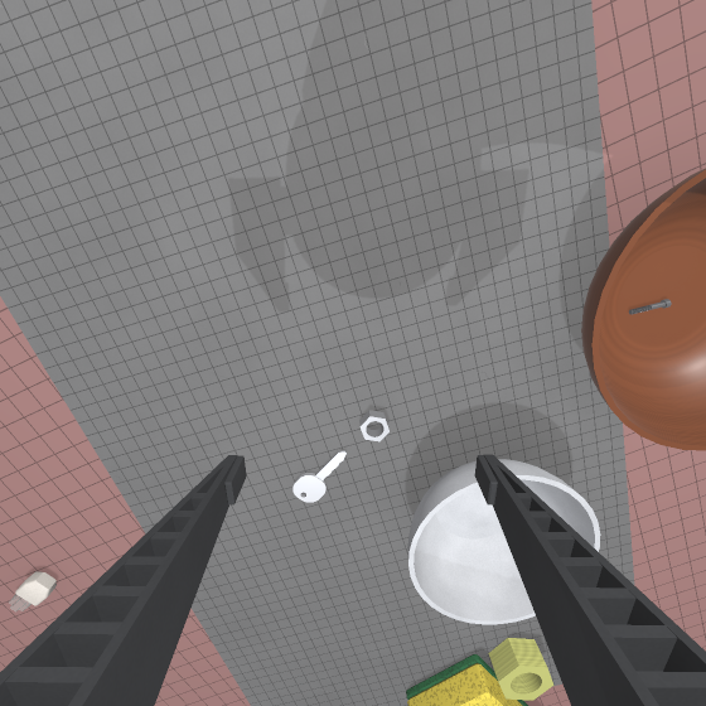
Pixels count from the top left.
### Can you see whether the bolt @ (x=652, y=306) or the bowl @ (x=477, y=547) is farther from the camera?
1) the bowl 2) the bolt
1)

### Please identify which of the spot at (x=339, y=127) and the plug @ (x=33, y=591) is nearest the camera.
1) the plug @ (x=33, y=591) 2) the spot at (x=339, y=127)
2)

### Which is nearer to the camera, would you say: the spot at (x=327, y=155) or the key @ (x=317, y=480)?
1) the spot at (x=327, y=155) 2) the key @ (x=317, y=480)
1)

